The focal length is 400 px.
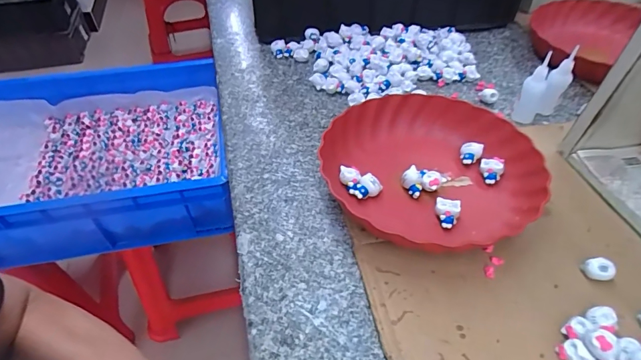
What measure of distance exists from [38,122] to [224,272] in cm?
74.2

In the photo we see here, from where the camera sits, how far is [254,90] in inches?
25.87

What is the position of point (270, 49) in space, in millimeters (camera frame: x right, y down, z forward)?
(-93, -242, 735)

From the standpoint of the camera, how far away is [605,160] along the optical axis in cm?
49.1

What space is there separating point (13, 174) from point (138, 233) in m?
0.345

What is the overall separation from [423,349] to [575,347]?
125 mm

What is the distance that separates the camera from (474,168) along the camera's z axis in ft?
1.626

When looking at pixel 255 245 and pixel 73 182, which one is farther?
pixel 73 182

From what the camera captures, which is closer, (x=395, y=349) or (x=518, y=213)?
(x=395, y=349)

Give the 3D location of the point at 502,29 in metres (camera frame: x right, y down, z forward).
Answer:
(0.356, -0.293, 0.770)

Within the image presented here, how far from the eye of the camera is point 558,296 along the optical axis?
0.382 metres

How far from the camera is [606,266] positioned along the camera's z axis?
381mm

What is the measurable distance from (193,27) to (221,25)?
1682 mm

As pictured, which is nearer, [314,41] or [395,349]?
[395,349]

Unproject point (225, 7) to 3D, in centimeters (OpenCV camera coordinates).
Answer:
(-21.8, -39.6, 90.3)

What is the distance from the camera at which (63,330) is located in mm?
290

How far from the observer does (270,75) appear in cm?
68.4

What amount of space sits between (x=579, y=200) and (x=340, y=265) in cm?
29.2

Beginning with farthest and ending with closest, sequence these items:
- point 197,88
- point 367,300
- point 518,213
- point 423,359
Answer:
point 197,88
point 518,213
point 367,300
point 423,359

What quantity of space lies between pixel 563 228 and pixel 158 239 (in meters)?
0.644

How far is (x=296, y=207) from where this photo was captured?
47.1cm

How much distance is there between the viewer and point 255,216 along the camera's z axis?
46.3 cm

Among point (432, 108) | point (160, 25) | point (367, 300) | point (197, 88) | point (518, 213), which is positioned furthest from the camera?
point (160, 25)
